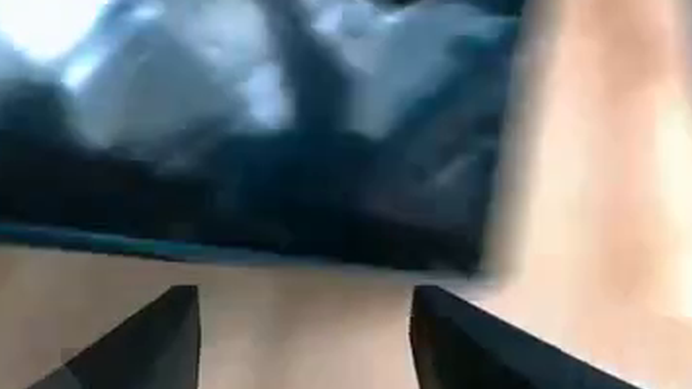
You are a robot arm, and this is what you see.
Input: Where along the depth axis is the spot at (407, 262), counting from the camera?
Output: Roughly 0.155 metres from the viewpoint.
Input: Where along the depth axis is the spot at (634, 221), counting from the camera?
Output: Roughly 0.203 metres from the viewpoint.
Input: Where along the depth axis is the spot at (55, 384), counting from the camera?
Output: Roughly 0.064 metres from the viewpoint.
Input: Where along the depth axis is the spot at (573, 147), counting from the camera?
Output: Roughly 0.209 metres from the viewpoint.
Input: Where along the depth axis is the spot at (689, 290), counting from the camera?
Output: Roughly 0.199 metres from the viewpoint.
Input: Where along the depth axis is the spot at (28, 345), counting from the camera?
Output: Roughly 0.106 metres from the viewpoint.
